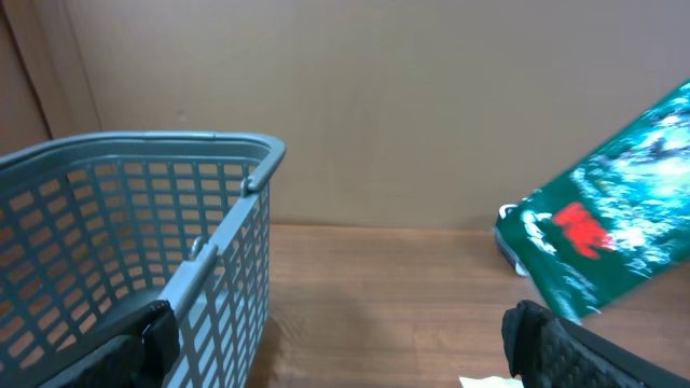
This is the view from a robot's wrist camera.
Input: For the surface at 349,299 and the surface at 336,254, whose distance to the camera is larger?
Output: surface at 336,254
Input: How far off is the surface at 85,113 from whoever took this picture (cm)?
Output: 72.1
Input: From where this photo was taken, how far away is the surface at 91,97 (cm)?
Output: 70.7
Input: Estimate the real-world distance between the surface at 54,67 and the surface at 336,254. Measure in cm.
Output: 66.0
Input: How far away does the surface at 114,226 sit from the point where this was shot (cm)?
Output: 50.4
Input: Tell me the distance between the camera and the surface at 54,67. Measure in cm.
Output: 67.2
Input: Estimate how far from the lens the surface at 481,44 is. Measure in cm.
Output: 61.2
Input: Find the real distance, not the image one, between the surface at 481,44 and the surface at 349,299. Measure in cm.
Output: 49.6
